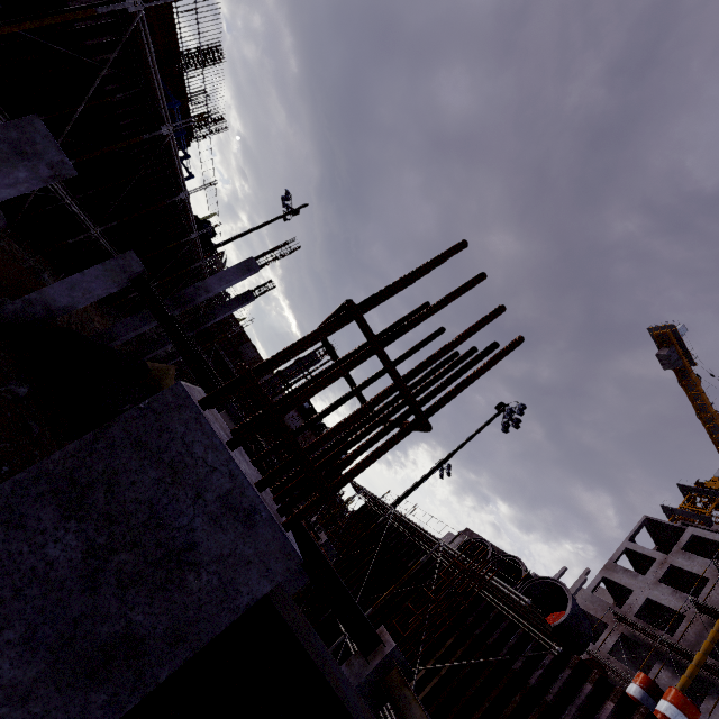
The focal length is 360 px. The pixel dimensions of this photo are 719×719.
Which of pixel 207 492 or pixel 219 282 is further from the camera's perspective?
pixel 219 282

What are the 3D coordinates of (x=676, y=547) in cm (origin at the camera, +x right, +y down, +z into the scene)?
(2952, 1750, 3344)

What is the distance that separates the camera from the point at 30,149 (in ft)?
17.0

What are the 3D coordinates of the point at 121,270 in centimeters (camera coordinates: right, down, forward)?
(-651, -245, 984)

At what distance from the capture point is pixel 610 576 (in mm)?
34500

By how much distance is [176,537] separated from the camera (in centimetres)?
92

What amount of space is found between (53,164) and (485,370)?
23.7 ft

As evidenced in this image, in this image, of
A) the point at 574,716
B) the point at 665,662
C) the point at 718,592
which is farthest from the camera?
the point at 718,592

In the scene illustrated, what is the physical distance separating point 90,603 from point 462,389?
1.20 metres

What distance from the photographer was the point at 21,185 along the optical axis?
5477 millimetres

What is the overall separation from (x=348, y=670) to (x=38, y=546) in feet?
23.8

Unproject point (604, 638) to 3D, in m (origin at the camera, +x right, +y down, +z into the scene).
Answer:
(20.46, 23.27, 29.97)

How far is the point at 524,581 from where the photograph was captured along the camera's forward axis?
1171cm

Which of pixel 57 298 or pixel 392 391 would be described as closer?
pixel 392 391

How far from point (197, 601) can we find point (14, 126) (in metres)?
7.38

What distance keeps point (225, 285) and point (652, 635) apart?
3938 cm

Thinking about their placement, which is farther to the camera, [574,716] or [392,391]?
[574,716]

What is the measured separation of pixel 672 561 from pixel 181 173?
47.6 m

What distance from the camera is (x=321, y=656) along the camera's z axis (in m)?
1.25

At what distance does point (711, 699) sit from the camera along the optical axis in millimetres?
23719

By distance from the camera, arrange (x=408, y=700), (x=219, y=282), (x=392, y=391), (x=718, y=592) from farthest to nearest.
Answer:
(x=718, y=592) > (x=219, y=282) > (x=408, y=700) > (x=392, y=391)

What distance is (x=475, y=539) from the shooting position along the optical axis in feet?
48.1

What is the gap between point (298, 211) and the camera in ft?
106
